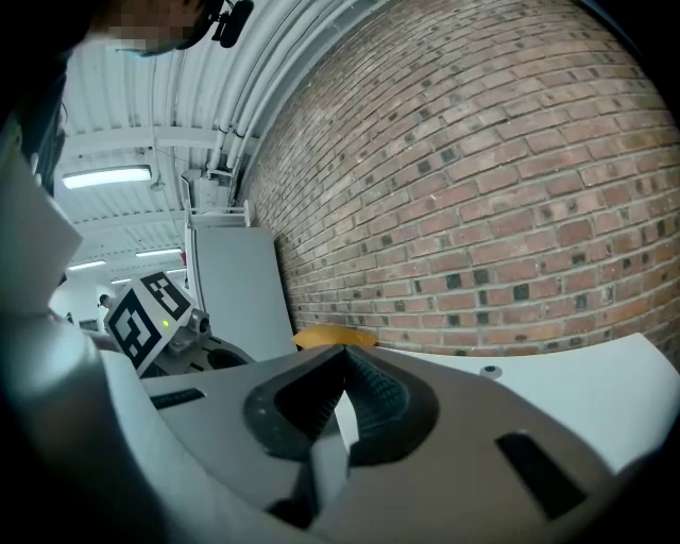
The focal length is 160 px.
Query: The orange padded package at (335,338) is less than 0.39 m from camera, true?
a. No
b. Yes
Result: a
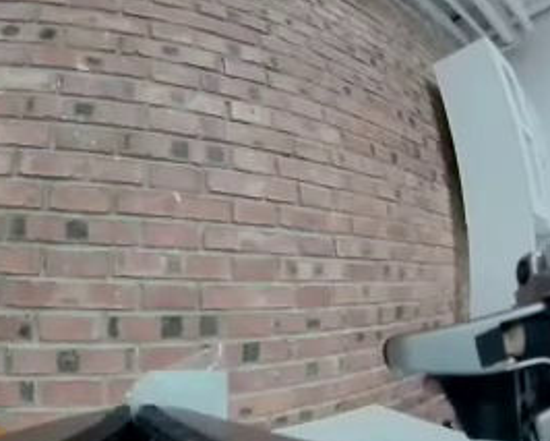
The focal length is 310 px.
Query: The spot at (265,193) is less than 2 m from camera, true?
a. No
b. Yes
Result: b
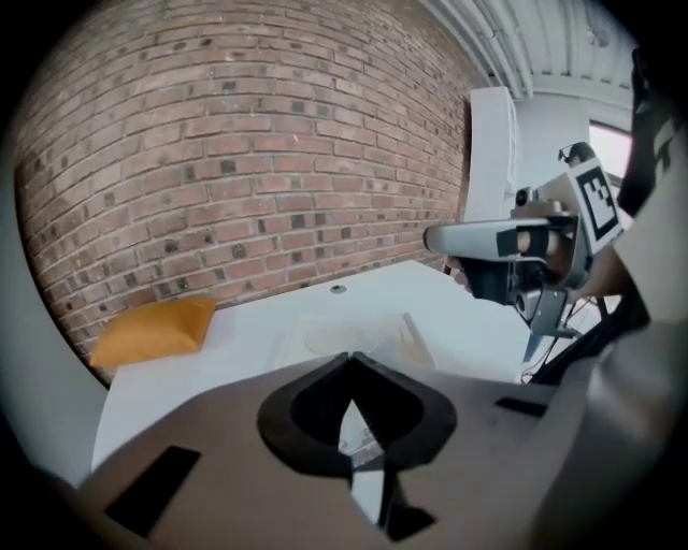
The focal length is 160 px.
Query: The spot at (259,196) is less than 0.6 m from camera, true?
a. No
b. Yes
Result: b
